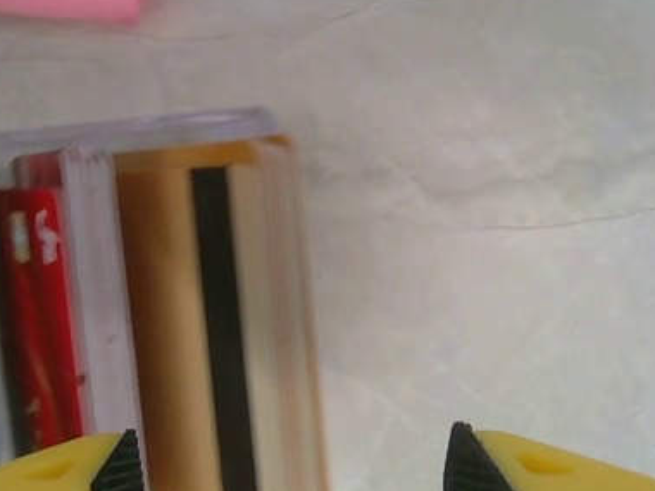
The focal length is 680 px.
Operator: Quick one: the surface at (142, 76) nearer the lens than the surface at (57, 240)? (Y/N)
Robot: N
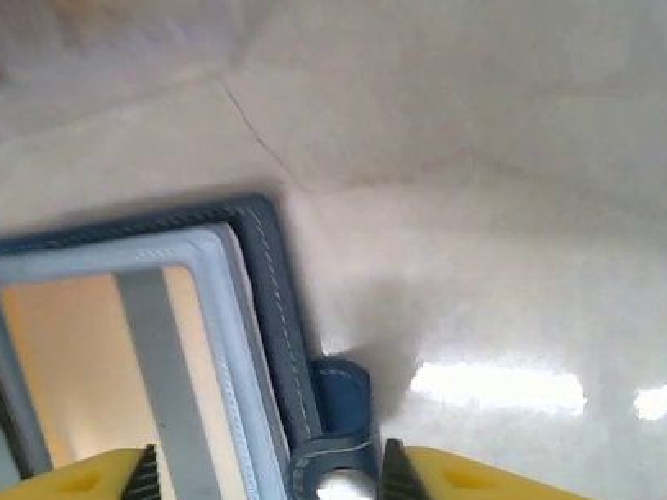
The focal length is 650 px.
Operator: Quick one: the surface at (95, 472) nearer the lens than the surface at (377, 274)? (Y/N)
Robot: Y
